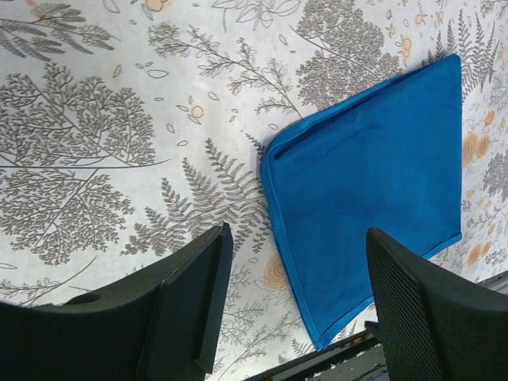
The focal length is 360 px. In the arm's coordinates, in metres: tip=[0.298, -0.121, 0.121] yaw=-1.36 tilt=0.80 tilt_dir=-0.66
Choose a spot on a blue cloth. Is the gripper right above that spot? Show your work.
Blue cloth: at (362, 163)
Spot straight below the gripper: (190, 161)
Gap right in the image ≈ 0.149 m
Gap up in the image ≈ -0.030 m
Image right, in the arm's axes = (cos(yaw), sin(yaw)) = (cos(-1.36), sin(-1.36)) = (0.209, -0.978)
Image up, in the arm's axes = (-sin(yaw), cos(yaw)) = (0.978, 0.209)
Move = gap right × image right + gap up × image up = 0.149 × (0.209, -0.978) + (-0.030) × (0.978, 0.209) = (0.002, -0.152) m
New position = tip + move = (0.298, -0.121) + (0.002, -0.152) = (0.300, -0.273) m
Distance to move = √(0.002² + (-0.152)²) = 0.152 m
Lined up (within 0.02 m)? 0.152 ≥ 0.02, so no
